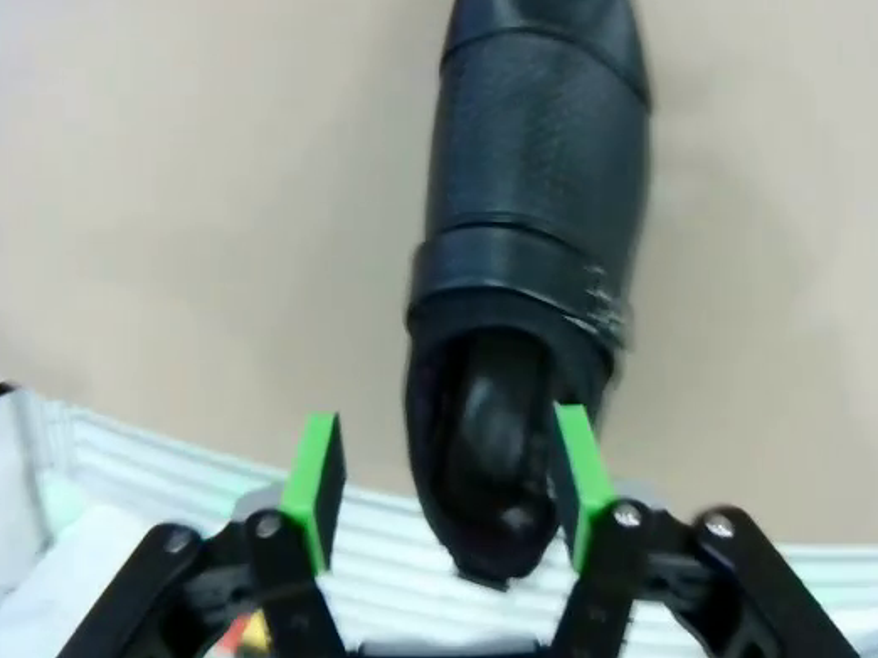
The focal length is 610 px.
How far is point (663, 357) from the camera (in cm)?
27.4
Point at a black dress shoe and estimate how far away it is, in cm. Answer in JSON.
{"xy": [537, 180], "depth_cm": 20.3}
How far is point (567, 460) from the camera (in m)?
0.124
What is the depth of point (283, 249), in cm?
29.5
